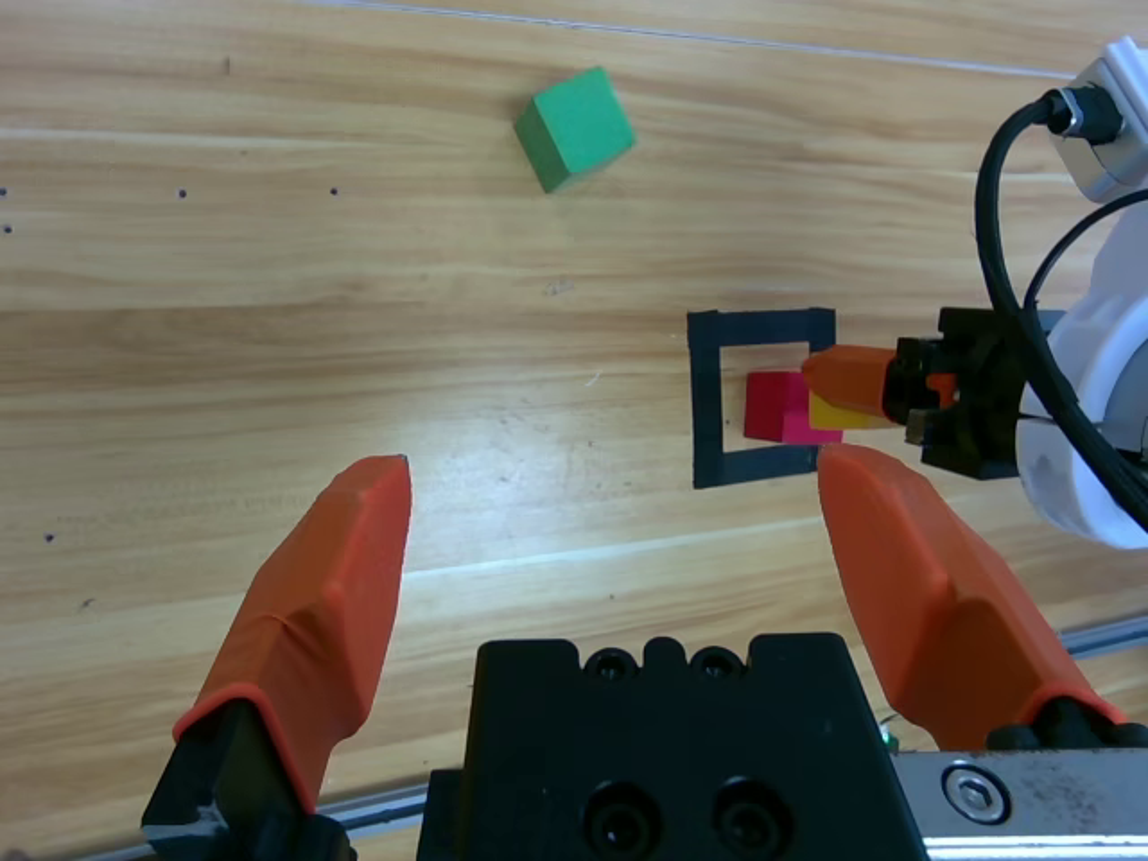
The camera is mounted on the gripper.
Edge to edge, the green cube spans 53 mm.
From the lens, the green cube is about 335 mm away.
